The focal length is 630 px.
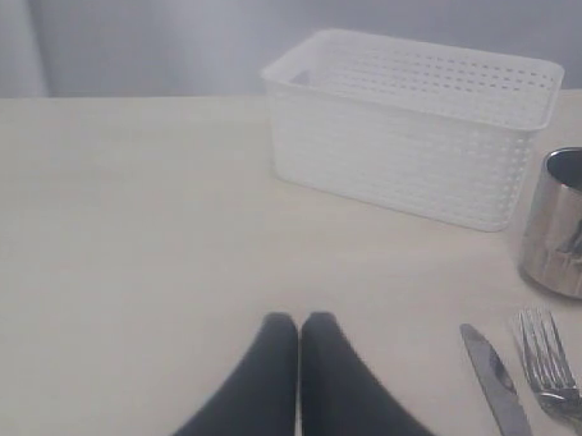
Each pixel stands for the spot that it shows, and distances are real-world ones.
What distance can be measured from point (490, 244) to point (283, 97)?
0.19 metres

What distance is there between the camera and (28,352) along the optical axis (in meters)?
0.38

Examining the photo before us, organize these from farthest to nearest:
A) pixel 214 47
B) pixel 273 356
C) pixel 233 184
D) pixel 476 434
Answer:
1. pixel 214 47
2. pixel 233 184
3. pixel 476 434
4. pixel 273 356

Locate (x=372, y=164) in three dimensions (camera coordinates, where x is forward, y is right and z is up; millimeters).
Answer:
(481, 63, 41)

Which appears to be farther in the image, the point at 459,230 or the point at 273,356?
the point at 459,230

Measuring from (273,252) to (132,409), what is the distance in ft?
0.50

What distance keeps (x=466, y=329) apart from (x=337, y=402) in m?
0.32

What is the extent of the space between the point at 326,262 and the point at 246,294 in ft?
0.21

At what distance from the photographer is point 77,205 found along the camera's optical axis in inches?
19.98

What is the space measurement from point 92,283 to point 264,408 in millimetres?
370

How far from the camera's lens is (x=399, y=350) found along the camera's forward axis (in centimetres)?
37.5

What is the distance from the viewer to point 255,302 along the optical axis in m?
0.41

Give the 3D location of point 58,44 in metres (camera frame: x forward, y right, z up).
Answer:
(0.775, -0.284, 0.213)

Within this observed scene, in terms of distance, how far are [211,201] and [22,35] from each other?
393mm

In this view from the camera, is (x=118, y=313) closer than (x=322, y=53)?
Yes

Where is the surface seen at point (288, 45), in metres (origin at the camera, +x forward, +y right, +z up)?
(0.796, -0.003, 0.220)

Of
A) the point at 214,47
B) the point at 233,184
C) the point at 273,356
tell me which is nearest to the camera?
the point at 273,356

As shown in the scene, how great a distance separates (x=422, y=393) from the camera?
34.9 cm

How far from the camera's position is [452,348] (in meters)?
0.38

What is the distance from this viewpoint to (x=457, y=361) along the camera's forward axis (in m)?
0.37

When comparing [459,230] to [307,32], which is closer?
[459,230]

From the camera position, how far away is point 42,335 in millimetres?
388

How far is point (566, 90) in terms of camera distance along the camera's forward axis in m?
0.76
